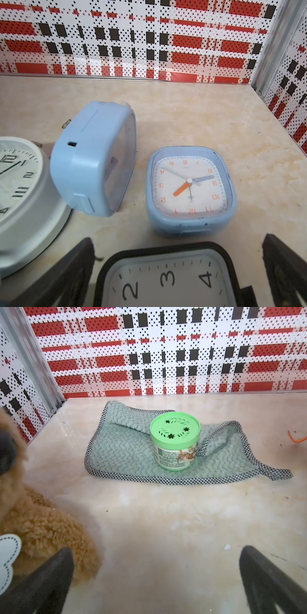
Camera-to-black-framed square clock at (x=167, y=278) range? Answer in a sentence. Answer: From the viewpoint of this photo, the black-framed square clock at (x=167, y=278) is 12.4 cm away.
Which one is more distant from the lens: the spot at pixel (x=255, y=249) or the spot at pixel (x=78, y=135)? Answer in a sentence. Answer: Looking at the spot at pixel (x=255, y=249) and the spot at pixel (x=78, y=135), the one further back is the spot at pixel (x=255, y=249).
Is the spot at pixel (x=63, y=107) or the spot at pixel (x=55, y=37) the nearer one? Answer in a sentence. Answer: Comparing how far the spot at pixel (x=63, y=107) and the spot at pixel (x=55, y=37) are from the camera, the nearer is the spot at pixel (x=63, y=107).
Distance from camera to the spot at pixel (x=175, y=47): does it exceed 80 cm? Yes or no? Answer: No
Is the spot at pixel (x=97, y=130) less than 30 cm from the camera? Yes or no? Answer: Yes
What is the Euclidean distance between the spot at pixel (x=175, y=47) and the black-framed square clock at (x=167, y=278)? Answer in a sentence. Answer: As the crow flies, the spot at pixel (x=175, y=47) to the black-framed square clock at (x=167, y=278) is 42.6 cm.
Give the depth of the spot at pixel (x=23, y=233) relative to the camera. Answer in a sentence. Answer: Judging by eye, the spot at pixel (x=23, y=233) is 15.6 cm from the camera.
